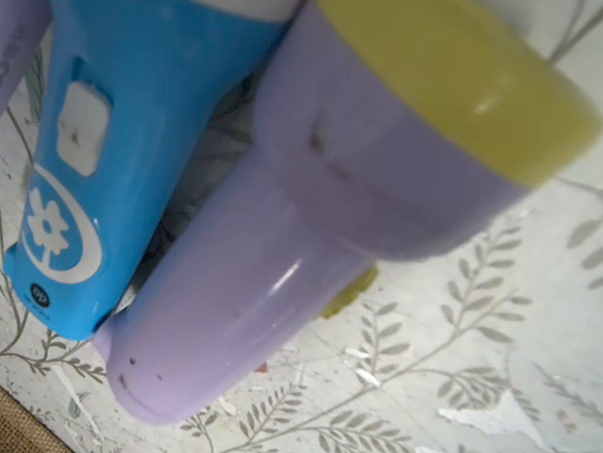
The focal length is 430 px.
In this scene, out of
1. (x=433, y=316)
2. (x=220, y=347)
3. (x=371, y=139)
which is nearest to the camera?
(x=371, y=139)

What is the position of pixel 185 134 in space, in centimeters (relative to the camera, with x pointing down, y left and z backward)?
(-1.8, 2.4, -8.8)

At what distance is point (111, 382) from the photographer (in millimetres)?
116

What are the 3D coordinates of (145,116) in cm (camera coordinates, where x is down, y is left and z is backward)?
(-2.0, 3.0, -7.9)

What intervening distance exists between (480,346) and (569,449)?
0.114 feet

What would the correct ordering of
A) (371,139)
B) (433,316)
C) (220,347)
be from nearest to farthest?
1. (371,139)
2. (220,347)
3. (433,316)

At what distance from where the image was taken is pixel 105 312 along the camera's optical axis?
116 mm

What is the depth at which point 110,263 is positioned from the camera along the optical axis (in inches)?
4.06

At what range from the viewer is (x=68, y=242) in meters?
0.099

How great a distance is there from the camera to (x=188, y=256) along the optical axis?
0.098 meters

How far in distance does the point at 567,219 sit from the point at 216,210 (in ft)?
0.244

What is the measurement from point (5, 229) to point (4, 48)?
8.2 cm

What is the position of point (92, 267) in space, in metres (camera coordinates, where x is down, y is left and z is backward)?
(0.010, 0.053, -0.102)

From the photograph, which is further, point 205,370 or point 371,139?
point 205,370

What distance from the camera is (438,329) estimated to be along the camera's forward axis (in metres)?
0.128

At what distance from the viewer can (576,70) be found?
0.102 m

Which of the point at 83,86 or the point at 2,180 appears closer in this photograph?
the point at 83,86

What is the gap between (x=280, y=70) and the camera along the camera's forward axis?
7.9cm

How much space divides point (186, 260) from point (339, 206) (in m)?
0.040

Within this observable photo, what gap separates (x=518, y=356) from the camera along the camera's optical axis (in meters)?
0.127

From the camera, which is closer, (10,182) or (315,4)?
(315,4)

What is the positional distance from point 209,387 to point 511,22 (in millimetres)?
97

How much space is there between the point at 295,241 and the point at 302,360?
6.7cm
